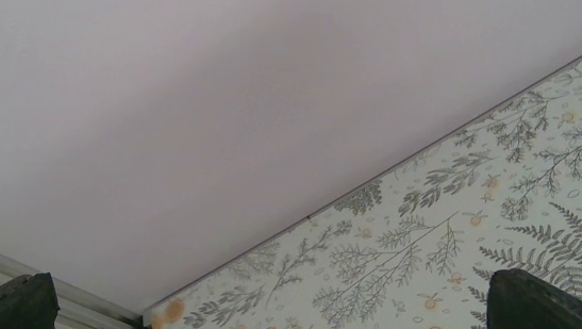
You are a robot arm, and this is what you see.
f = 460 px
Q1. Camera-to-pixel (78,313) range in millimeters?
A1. 522mm

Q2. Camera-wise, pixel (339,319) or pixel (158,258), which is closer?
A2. Pixel (339,319)

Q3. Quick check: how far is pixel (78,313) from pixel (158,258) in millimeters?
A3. 108mm

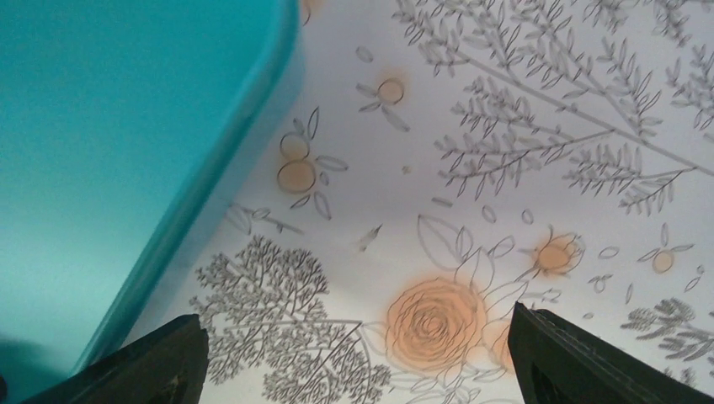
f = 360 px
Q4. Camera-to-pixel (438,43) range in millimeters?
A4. 119mm

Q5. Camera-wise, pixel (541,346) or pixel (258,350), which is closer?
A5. Pixel (541,346)

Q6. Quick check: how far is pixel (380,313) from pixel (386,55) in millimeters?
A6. 92mm

